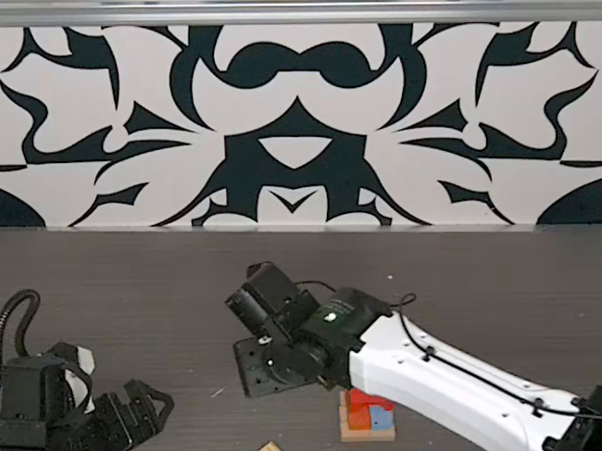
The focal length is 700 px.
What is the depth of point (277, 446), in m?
0.96
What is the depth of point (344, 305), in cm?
63.4
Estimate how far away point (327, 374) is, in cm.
64.2
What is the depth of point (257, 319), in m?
0.69
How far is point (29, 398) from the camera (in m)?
0.67
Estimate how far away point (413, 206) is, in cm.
125.0
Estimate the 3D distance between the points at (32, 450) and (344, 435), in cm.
46.9
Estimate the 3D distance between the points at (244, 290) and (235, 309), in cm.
2.5
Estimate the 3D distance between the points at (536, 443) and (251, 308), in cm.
29.3
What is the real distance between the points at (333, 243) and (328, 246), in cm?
1.2
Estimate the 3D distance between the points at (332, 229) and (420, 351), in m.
0.72
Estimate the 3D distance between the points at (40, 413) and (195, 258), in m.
0.63
